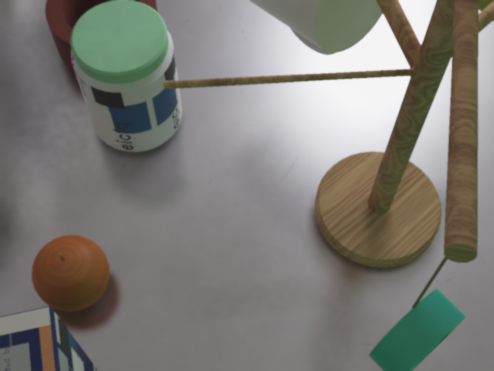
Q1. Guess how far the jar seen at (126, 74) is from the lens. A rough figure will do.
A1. Around 56 cm

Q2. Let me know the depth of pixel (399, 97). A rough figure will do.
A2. Around 70 cm

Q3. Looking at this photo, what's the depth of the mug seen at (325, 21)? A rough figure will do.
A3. Around 52 cm

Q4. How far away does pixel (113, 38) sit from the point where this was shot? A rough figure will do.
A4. Around 58 cm

